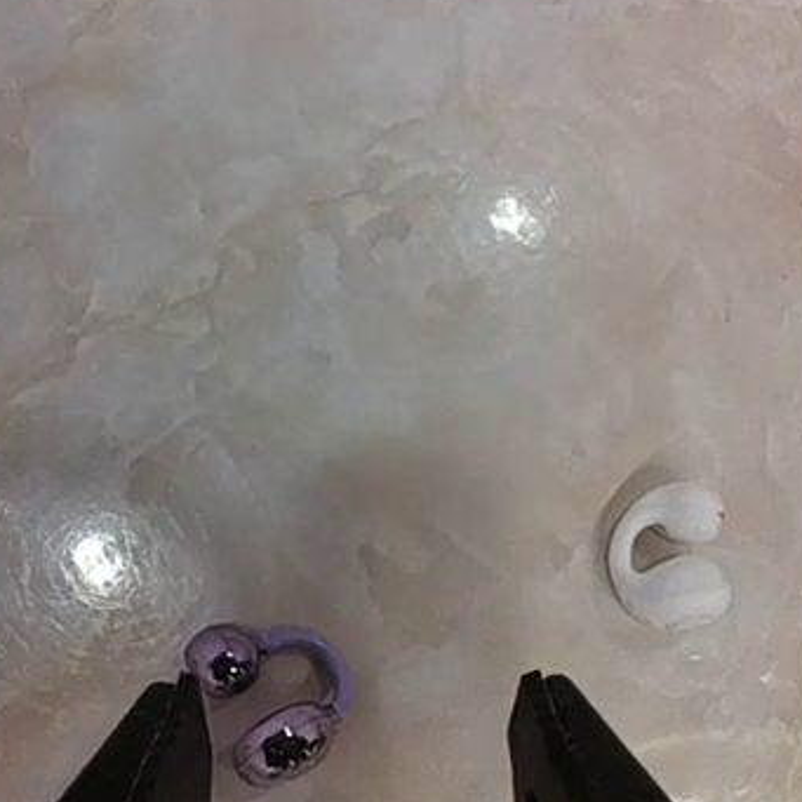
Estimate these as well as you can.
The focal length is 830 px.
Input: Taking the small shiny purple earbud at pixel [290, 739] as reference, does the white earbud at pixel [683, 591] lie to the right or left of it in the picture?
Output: right
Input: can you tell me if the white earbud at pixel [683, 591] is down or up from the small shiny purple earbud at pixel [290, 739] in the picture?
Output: up
